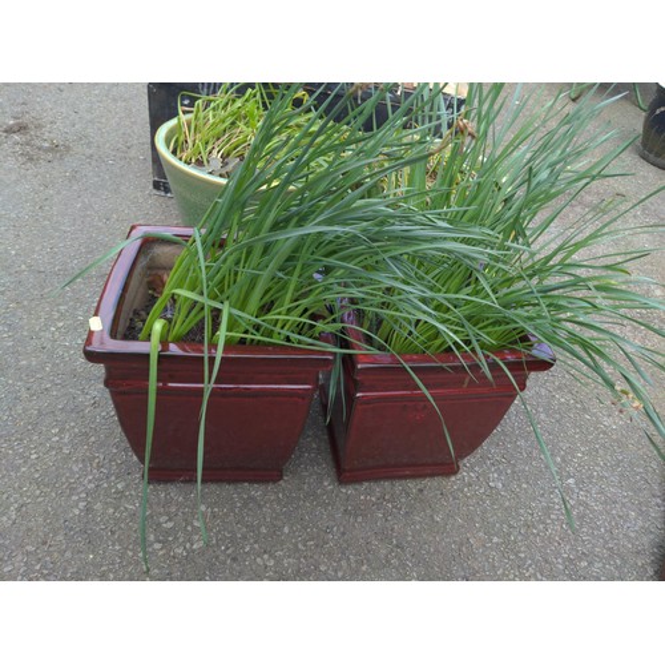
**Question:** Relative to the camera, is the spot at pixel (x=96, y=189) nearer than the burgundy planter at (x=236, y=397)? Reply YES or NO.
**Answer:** NO

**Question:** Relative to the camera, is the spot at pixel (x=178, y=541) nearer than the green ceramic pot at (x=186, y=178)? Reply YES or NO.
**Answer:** YES

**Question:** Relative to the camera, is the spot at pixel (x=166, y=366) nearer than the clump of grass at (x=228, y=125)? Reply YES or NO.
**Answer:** YES

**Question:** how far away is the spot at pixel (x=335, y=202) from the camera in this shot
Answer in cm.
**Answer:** Close to 105.1 cm.

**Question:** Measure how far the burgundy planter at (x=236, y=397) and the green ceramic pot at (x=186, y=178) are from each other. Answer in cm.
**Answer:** Looks like 51.2 cm.

